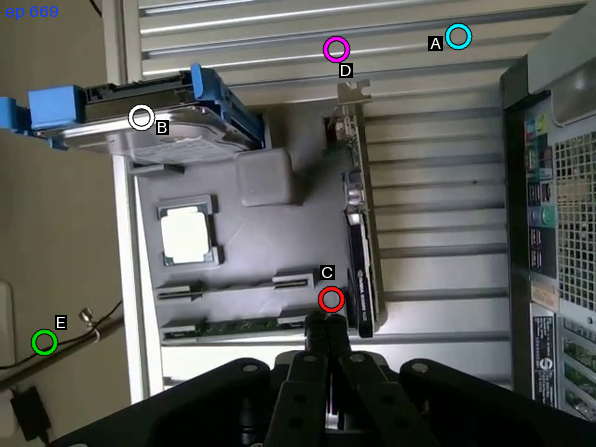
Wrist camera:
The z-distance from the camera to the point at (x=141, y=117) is 19 centimetres.
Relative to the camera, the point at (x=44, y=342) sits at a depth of 135 centimetres.
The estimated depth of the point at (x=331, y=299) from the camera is 33 centimetres.
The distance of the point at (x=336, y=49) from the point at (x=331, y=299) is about 22 centimetres.
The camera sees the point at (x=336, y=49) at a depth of 33 centimetres.
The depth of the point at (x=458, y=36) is 32 centimetres.
